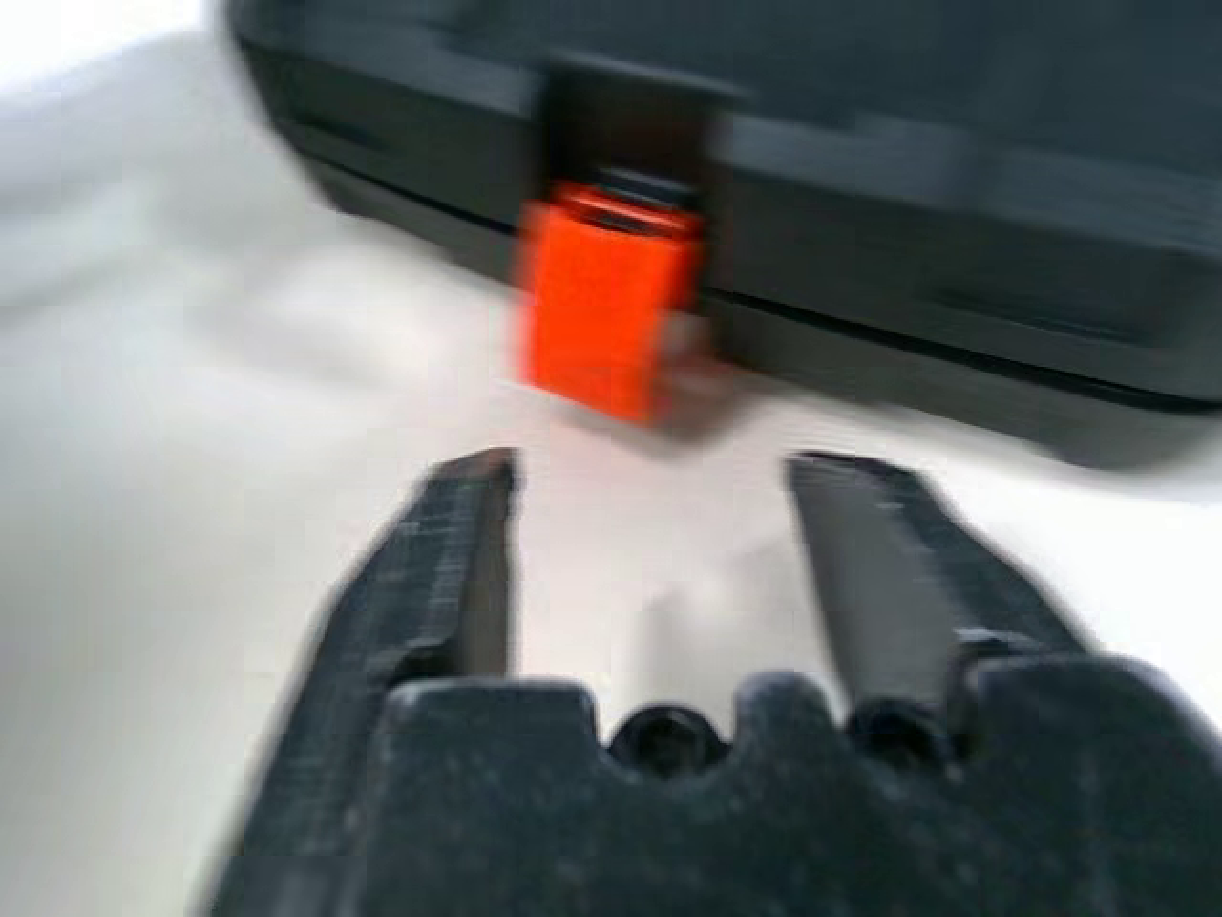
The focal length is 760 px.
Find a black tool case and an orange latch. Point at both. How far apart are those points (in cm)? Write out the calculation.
Black tool case: at (961, 266), depth ≈ 11.7 cm
Orange latch: at (608, 258), depth ≈ 13.0 cm
Gap across the image ≈ 5.5 cm
Depth gap = 13.0 − 11.7 = 1.3 cm
Distance = √(gap across the image² + depth gap²) = √(5.5² + 1.3²) = 5.7 cm
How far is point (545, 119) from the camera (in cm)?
13.5
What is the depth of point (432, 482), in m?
0.083
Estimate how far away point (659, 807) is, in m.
0.052
